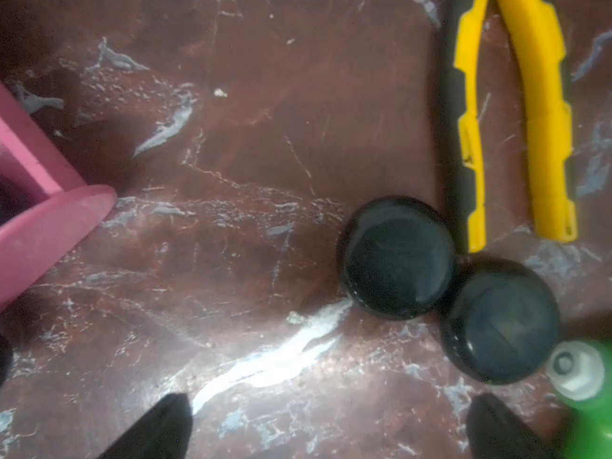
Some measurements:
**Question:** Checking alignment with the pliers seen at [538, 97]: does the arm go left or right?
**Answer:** Hmm, right.

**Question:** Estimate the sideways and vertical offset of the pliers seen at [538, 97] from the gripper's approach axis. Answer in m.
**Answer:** You'd move 0.084 m to the right and 0.075 m up.

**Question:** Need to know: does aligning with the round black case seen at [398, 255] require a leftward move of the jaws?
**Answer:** no

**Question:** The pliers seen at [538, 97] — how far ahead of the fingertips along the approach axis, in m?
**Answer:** 0.075 m ahead.

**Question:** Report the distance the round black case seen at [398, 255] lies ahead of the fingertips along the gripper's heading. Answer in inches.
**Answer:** 1.8 in more.

